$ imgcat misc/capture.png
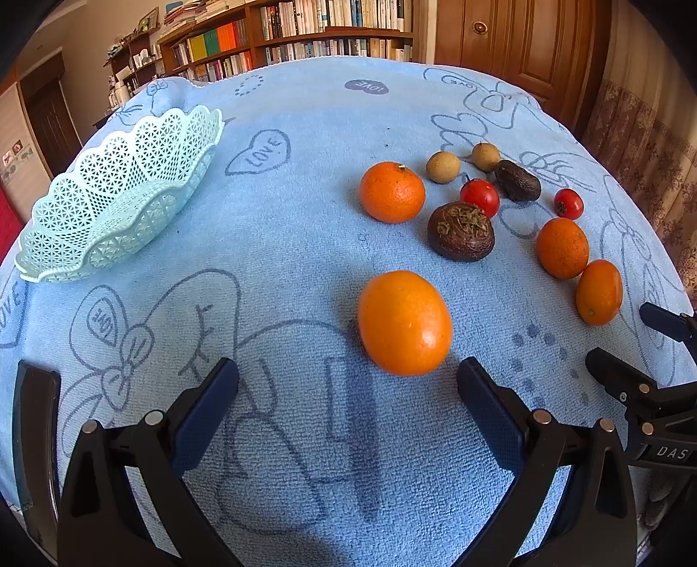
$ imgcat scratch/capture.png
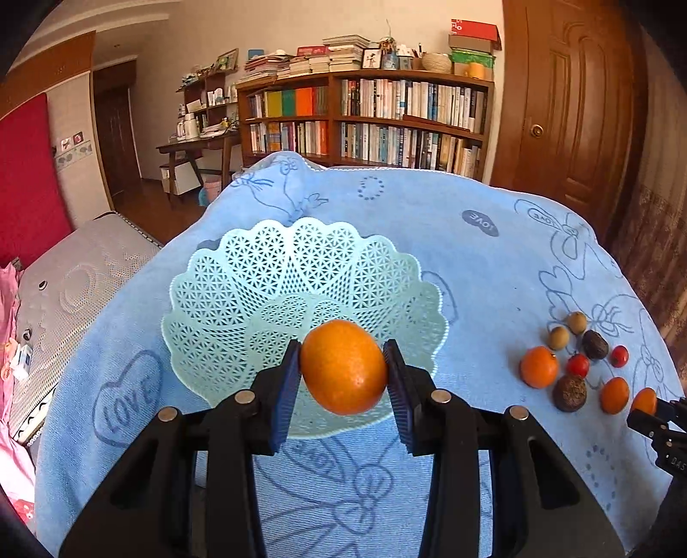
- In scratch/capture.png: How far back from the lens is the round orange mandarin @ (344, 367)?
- 9.9 cm
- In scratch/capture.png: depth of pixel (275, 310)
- 24.8 cm
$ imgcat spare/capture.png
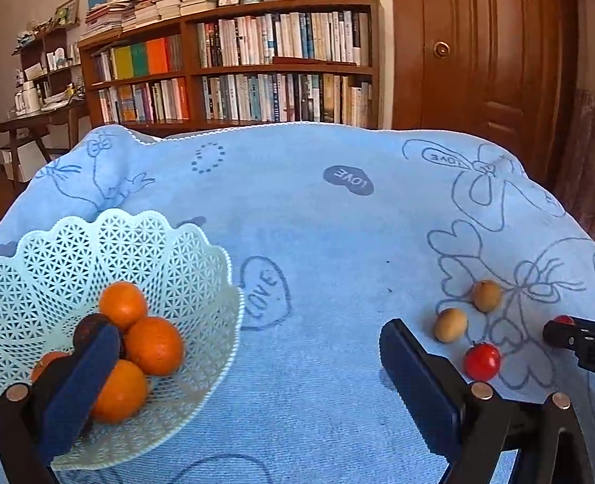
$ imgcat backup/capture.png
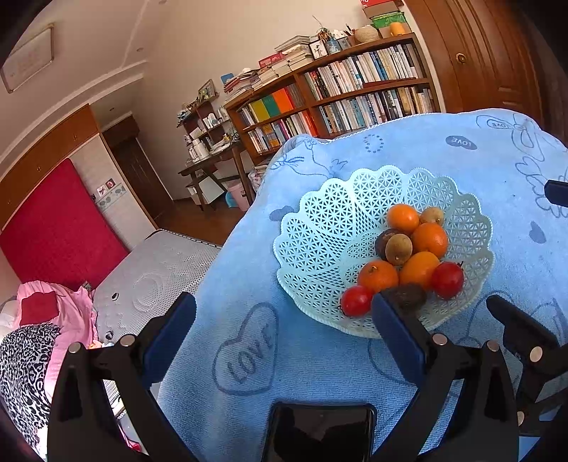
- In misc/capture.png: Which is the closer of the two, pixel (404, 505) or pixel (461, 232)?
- pixel (404, 505)
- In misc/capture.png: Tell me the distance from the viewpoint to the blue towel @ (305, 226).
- 15.9 cm
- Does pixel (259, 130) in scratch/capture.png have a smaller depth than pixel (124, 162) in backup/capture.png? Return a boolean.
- true
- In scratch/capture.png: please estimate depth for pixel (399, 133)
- 116.9 cm
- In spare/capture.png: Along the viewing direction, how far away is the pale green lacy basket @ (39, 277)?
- 20.9 cm
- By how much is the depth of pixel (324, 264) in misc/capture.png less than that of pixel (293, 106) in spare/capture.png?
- 112.0 cm
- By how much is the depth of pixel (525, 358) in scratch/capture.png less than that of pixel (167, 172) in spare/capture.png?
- 24.1 cm
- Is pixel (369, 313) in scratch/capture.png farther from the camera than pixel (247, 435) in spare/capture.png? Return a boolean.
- true
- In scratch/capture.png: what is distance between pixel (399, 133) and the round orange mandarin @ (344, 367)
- 135.8 cm
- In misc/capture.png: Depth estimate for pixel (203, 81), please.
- 116.2 cm
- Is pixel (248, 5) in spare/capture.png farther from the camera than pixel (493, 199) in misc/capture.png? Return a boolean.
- true
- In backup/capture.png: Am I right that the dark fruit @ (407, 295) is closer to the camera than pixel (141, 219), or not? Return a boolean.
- true
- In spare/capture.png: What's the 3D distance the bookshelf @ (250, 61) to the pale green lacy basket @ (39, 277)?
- 127.1 cm
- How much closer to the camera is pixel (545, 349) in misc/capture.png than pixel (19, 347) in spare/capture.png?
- 6.1 cm
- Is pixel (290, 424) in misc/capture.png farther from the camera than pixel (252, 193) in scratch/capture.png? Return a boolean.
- false
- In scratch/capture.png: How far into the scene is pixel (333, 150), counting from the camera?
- 138.8 cm
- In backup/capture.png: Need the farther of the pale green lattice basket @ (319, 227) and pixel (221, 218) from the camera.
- pixel (221, 218)
